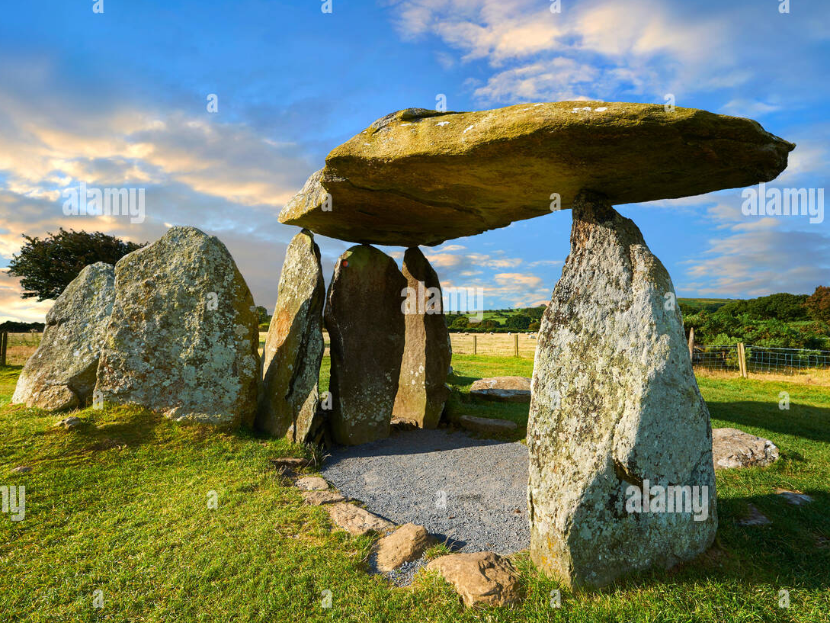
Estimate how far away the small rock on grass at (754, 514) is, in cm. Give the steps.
Edges: (737, 521), (771, 521)
Actual size ≈ 36.6 cm
Size in pixels = 771 - 737 = 34 px
Focal length ≈ 490 px
Depth = focal length · actual size / size in pixels = 490 · 36.6 / 34 = 527.5 cm
